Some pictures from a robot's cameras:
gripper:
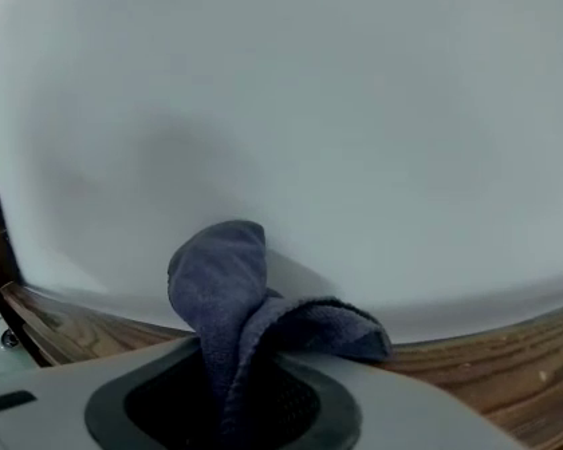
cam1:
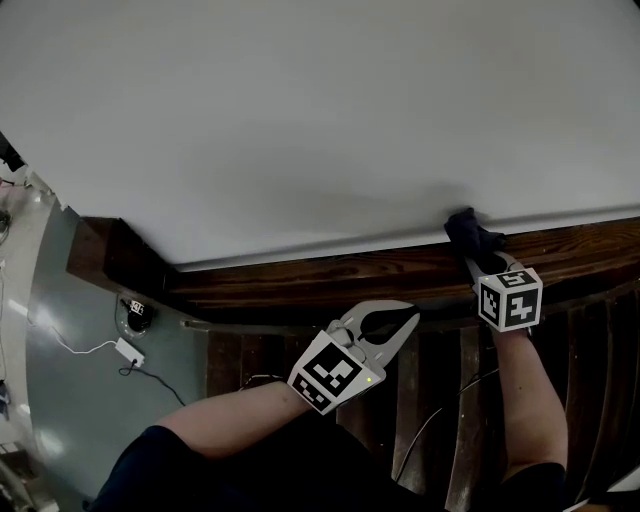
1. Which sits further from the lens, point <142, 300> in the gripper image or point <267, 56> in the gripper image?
It would be point <142, 300> in the gripper image.
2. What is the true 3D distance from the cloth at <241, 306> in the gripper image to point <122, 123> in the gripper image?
roughly 17.6 cm
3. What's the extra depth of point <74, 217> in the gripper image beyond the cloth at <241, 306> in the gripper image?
It's 7.0 cm deeper.
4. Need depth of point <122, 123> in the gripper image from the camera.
13.1 cm, roughly.
